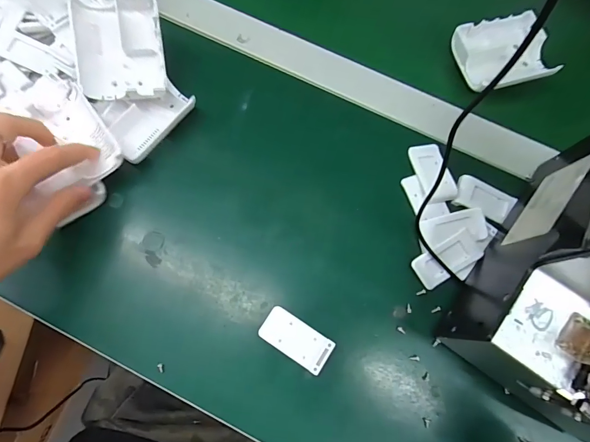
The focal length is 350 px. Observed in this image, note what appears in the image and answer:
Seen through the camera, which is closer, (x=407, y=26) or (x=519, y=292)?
(x=519, y=292)

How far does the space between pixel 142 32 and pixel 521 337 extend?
14.18 inches

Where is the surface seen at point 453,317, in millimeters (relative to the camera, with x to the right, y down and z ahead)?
(125, 78, 276)

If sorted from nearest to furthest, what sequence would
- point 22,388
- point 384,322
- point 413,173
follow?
point 384,322 → point 413,173 → point 22,388

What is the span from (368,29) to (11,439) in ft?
4.520

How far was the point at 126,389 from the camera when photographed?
1.152ft

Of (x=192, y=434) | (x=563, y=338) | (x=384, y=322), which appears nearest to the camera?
(x=563, y=338)

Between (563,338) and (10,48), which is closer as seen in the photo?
(563,338)

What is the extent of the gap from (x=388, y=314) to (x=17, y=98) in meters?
0.365

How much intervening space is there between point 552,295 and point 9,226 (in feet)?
1.100

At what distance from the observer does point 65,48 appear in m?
0.310

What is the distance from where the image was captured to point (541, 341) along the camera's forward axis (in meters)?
0.202

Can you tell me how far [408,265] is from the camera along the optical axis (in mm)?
289

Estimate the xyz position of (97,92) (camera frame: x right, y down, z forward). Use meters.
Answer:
(-0.169, -0.109, 0.297)

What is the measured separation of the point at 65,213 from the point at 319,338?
0.216 m

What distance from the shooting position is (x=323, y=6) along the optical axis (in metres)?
1.204

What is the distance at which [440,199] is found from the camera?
30.6cm

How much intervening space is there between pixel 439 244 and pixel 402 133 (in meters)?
0.108

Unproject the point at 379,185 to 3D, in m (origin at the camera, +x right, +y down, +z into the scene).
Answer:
(0.075, -0.031, 0.318)

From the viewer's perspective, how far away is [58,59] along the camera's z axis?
309 millimetres

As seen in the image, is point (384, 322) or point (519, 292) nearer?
point (519, 292)

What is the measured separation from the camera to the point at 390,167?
0.320 metres

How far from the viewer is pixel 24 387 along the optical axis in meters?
0.550
